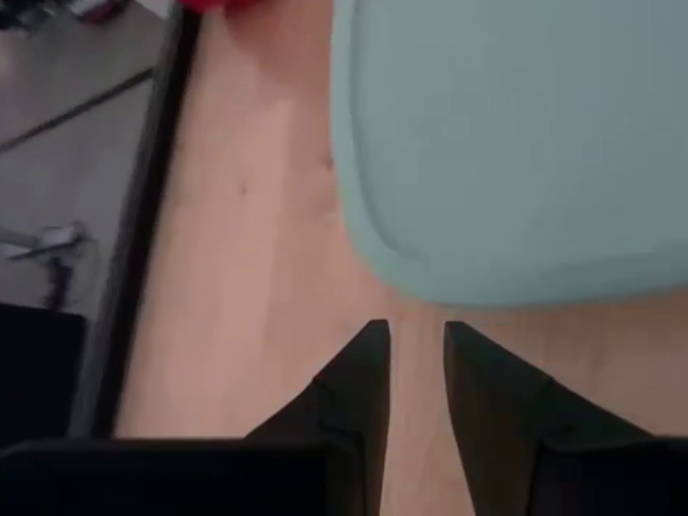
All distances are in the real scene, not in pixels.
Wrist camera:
The spot at pixel column 128, row 52 to the spot at pixel column 426, row 393, how far? Tell me briefly.
Answer: 2.694m or so.
Which is the more faraway one, the spot at pixel column 519, row 414 or the spot at pixel column 19, row 187? Answer in a sentence.
Answer: The more distant is the spot at pixel column 19, row 187.
How much distance separates the camera from the spot at pixel column 426, row 393? Tell me briefly.
Answer: Roughly 0.198m.
Roughly how far is the spot at pixel column 433, row 435 from the spot at pixel column 255, row 25 in the actual scene? Tell me briefly.
Answer: 0.317m
What's the distance to the spot at pixel column 433, row 435 from the camera position? Tell me briefly.
Answer: Depth: 0.192m.
Please tell me the depth of the spot at pixel column 128, row 52 as seen from the camera. Answer in a sentence.
Answer: I'd estimate 2.397m.
What is the depth value of the spot at pixel column 62, row 102? Tell me briefly.
Answer: About 2.714m.
